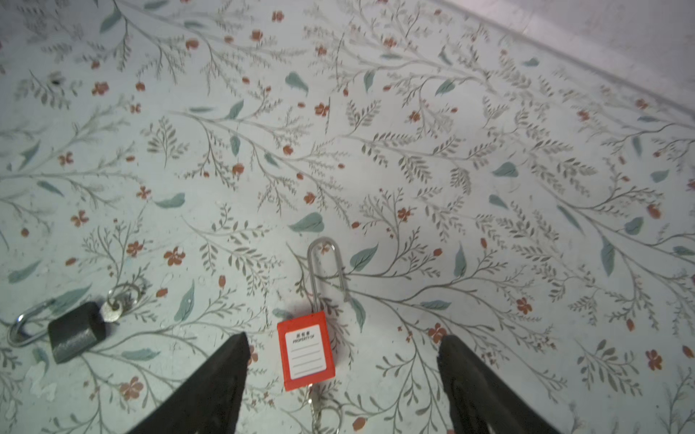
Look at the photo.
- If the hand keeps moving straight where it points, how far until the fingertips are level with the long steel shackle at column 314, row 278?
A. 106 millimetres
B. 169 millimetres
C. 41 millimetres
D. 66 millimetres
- A.
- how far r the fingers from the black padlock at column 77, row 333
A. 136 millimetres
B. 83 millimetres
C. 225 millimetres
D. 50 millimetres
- C.
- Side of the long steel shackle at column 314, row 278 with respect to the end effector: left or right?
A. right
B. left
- B.
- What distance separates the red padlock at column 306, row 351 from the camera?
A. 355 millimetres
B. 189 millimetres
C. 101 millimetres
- B.
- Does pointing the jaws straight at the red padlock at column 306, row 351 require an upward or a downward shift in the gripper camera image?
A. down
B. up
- A.
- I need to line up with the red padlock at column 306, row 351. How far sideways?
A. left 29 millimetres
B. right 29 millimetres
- A.
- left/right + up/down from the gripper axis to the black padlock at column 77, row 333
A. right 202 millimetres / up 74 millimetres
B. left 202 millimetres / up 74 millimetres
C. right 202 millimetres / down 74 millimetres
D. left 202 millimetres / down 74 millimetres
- D.
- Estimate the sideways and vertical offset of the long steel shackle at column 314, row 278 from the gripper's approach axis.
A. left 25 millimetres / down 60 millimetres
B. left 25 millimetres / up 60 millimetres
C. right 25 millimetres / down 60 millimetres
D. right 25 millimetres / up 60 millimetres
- A.
